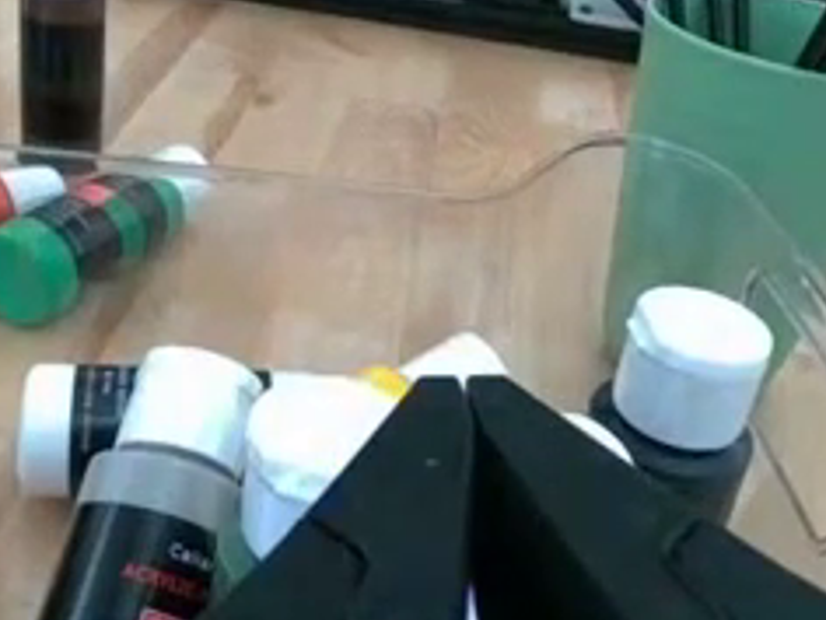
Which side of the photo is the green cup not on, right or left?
Left
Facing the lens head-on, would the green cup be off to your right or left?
Left
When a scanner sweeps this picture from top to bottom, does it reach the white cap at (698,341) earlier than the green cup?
No
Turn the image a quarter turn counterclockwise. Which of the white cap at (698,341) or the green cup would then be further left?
The green cup
